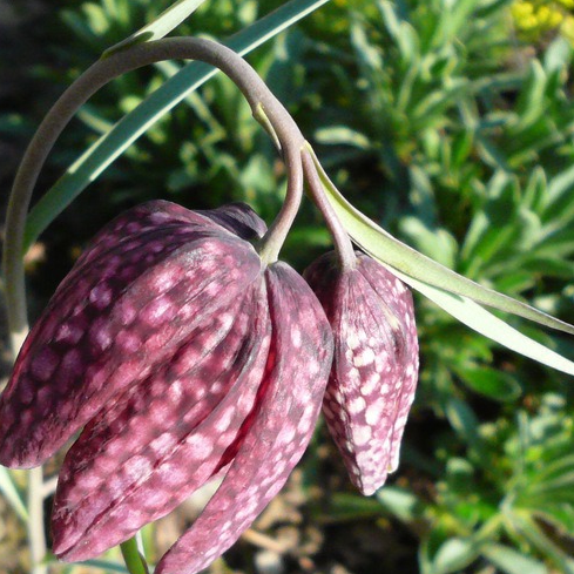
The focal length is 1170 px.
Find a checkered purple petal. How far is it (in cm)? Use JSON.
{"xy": [263, 429], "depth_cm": 12.0}
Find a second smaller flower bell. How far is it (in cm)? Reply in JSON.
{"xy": [369, 364], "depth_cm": 12.5}
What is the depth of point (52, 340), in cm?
12.3
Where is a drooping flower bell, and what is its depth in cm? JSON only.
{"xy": [167, 380], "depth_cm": 11.9}
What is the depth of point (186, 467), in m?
0.124
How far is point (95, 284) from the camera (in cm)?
12.0
